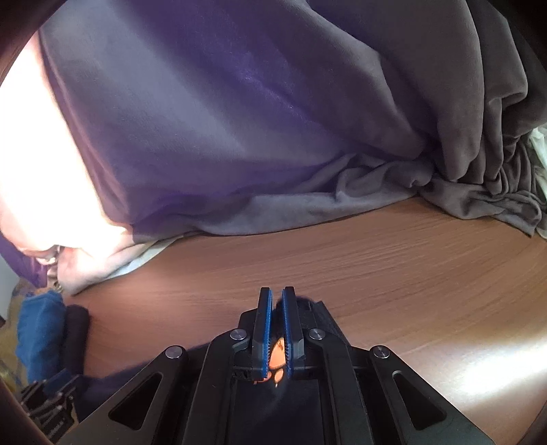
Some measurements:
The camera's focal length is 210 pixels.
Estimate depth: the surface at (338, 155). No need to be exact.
It's roughly 270 mm from the lens.
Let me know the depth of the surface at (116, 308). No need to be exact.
I'd estimate 258 mm.
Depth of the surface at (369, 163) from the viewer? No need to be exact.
Looks like 257 mm.
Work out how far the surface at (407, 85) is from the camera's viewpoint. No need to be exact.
Looks like 135 mm.
